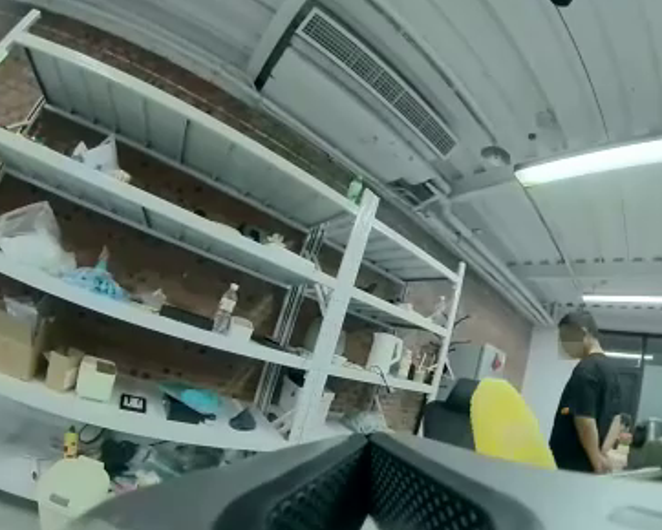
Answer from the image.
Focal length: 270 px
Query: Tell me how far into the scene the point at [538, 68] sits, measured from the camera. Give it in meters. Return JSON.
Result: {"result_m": 1.136}
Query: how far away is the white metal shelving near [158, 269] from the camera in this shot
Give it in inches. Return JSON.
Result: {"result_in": 56.8}
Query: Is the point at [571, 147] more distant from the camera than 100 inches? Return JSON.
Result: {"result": false}
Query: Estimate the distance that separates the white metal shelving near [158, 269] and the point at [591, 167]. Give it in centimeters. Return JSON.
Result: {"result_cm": 251.8}
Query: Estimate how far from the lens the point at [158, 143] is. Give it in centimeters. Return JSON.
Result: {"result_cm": 134.2}
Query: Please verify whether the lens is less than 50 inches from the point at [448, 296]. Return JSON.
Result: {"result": false}
